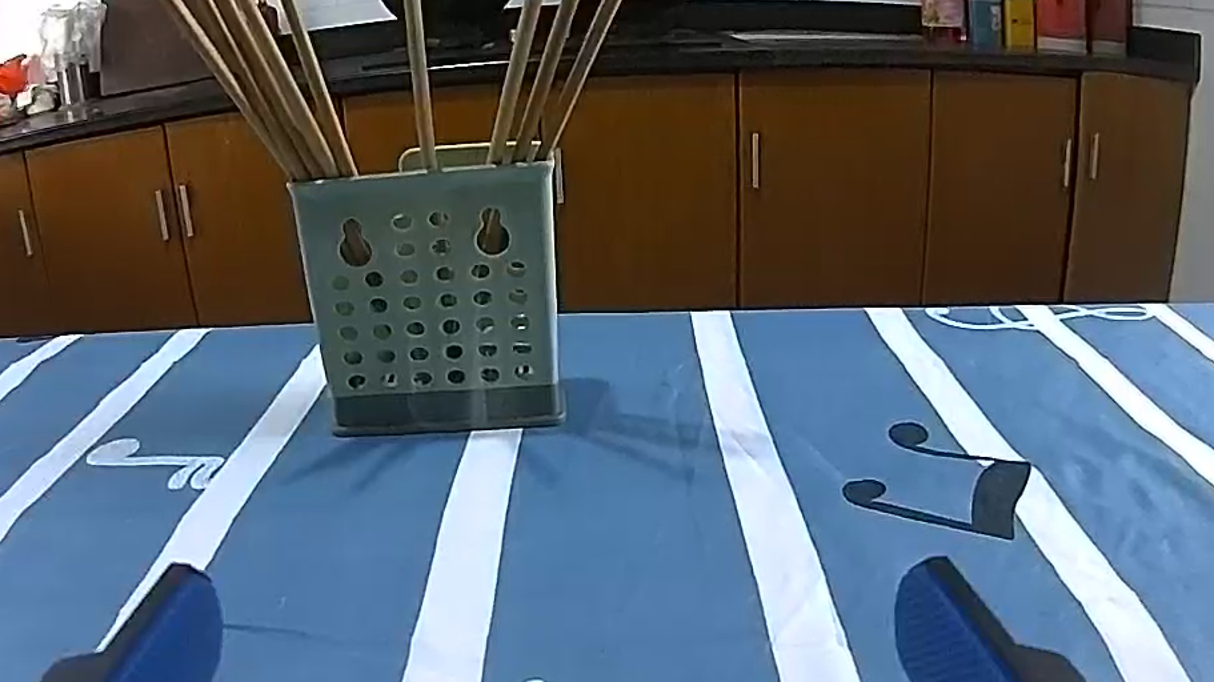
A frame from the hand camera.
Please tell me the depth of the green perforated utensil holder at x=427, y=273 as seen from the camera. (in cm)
approximately 40.9 centimeters
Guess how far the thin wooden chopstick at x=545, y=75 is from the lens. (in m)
approximately 0.361 meters
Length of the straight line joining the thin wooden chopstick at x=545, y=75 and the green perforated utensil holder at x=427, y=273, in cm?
approximately 11.6 centimeters
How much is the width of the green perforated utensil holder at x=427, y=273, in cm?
approximately 12.7 centimeters
